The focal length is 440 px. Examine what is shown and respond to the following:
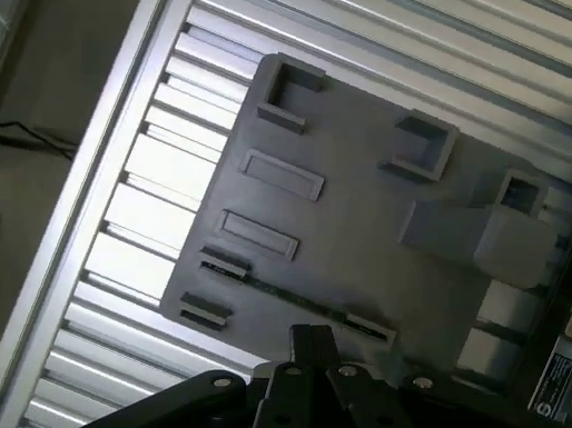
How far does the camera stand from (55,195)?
3.851ft

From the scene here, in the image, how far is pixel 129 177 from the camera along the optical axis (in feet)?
1.068

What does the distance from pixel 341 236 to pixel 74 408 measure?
0.237 meters

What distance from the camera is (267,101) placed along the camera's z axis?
283 millimetres

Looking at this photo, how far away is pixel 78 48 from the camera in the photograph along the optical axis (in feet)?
3.768

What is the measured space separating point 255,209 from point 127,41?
0.513 feet

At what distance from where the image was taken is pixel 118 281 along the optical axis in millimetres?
324

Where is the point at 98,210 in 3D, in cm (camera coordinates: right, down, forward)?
(-13.9, -0.2, 32.2)

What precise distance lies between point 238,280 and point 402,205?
0.420 ft

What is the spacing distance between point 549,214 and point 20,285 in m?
1.273

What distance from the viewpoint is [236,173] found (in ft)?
1.031

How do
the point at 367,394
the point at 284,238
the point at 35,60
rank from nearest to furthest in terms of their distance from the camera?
the point at 367,394, the point at 284,238, the point at 35,60

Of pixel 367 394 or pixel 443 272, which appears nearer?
pixel 367 394

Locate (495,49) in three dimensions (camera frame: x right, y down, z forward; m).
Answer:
(0.156, -0.123, 0.324)

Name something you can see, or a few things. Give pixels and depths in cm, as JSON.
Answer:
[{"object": "fixture plate", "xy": [367, 199], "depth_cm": 31.6}, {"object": "ram", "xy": [295, 296], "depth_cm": 31.6}]

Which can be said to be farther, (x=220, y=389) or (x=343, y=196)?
(x=343, y=196)

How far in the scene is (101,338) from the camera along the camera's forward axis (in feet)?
1.079

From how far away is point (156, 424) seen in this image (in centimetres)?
8.4
